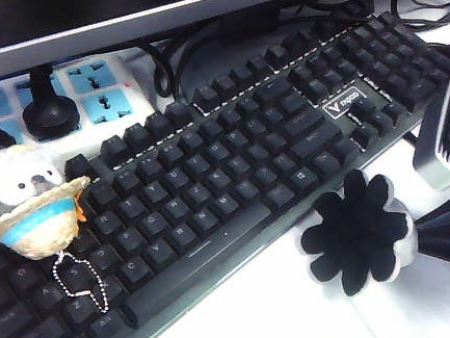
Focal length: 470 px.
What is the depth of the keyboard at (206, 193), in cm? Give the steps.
Physical size ≈ 13.1 cm
Edges: (161, 112), (245, 262)
Size in pixels = √((245 − 161)² + (262 − 112)²) = 172 px
Distance = focal length × physical size / size in pixels = 470 × 13.1 / 172 = 35.8 cm
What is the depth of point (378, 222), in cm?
31.3
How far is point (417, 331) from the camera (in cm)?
32.9
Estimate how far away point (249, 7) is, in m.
0.437
